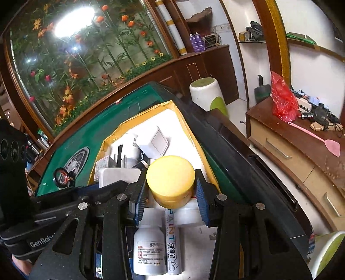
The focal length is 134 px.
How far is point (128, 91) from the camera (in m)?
1.261
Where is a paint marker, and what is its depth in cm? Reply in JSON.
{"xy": [171, 239], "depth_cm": 11.2}
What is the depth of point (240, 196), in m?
0.133
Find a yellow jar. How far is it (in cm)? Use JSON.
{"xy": [170, 180], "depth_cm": 10.1}
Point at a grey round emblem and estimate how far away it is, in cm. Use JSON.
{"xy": [75, 160], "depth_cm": 39.6}
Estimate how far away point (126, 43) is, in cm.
107.2
